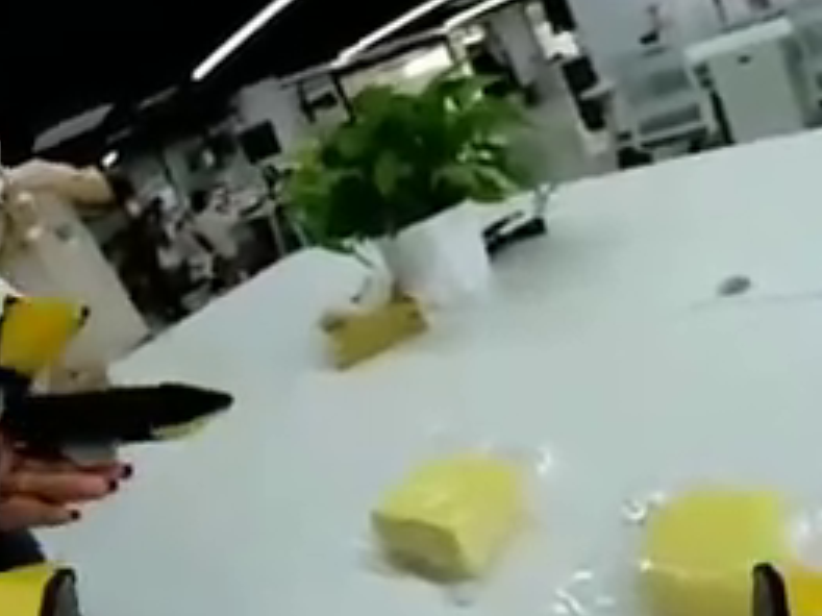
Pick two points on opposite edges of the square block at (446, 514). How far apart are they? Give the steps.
True size ≈ 10.2 cm
Endpoints: (377, 504), (525, 527)
Size in the image = √((525 − 377)² + (527 − 504)²) = 150 px
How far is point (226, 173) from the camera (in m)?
5.65
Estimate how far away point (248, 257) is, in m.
5.71
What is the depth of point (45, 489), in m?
0.30
